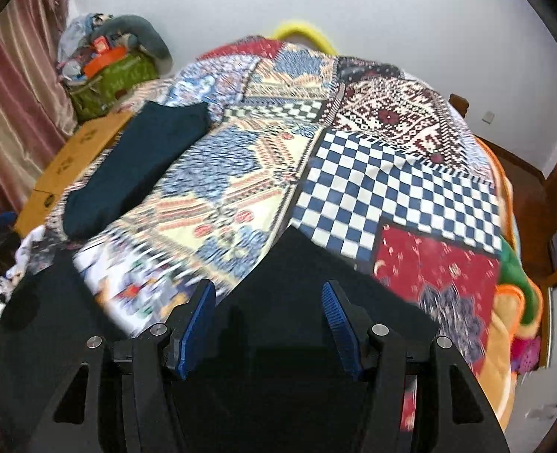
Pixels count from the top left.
From the camera, how far is the spot at x=126, y=155?
Answer:
34.0cm
Can you tell how far the spot at x=310, y=394 is from the camera?
Answer:
13.5cm
Which is more close to camera, the spot at x=316, y=67 or the spot at x=205, y=197?
Answer:
The spot at x=205, y=197
the depth at the spot at x=229, y=248?
Answer:
19.9cm
Who is nearer to the camera, the spot at x=305, y=68 or the spot at x=89, y=332?
Answer:
The spot at x=89, y=332
